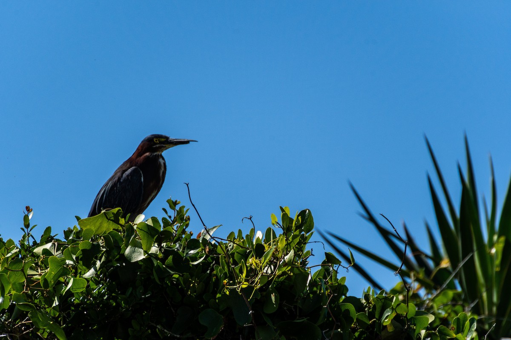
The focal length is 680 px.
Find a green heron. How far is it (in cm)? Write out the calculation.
Pixel: (136, 178)
Edge pixels: (89, 216), (172, 138)
Apparent size = sqrt((172 - 89)**2 + (216 - 138)**2) = 114 px
Real size ~ 23.5 cm
Distance = focal length * real size / apparent size = 680 * 23.5 / 114 = 140.2 cm
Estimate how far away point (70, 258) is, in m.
0.78
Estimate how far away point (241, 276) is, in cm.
77.0
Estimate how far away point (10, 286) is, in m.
0.77
